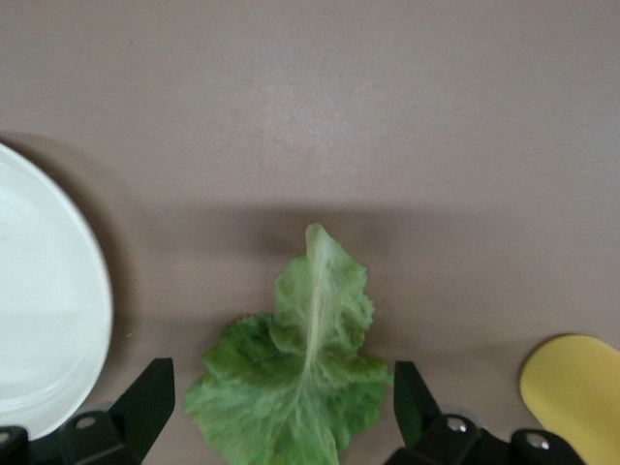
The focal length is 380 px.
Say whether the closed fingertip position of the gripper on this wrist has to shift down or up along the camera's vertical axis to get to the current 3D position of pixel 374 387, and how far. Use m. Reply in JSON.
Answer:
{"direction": "down", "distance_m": 0.036}

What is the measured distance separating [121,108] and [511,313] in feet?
0.871

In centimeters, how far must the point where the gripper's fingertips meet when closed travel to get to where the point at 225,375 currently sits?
7.4

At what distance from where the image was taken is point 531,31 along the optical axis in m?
0.206

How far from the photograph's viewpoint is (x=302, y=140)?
217 mm

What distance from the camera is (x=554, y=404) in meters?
0.206

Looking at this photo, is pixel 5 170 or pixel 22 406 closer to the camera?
pixel 5 170

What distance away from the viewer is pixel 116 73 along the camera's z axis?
0.212 metres

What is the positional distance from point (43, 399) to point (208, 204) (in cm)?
16.2

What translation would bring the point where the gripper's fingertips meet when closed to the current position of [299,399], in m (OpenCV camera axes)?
(0.003, 0.041, 0.063)

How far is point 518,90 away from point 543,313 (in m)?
0.136

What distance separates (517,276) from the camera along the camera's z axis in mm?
229

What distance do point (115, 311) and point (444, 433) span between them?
0.689 feet

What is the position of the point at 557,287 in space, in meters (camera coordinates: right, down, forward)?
(0.152, 0.033, 0.230)

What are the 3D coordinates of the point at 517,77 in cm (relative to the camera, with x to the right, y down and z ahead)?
(11.6, -8.8, 21.0)

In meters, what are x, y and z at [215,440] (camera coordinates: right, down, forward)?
(-0.063, 0.134, 0.242)

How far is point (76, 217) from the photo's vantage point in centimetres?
20.5

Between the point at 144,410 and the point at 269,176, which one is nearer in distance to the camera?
the point at 144,410

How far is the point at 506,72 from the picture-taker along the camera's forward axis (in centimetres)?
20.9

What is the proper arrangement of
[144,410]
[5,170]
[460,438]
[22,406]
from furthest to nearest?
[22,406]
[5,170]
[144,410]
[460,438]

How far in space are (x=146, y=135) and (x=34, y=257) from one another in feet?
0.334

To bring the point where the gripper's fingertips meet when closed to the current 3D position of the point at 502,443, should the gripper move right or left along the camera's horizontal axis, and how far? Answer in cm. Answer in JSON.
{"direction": "right", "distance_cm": 6.4}

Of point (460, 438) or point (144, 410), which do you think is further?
point (144, 410)

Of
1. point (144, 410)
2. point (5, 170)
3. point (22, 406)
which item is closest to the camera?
point (144, 410)

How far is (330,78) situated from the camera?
0.211 metres

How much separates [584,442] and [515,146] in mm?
157

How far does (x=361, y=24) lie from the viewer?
0.206 metres
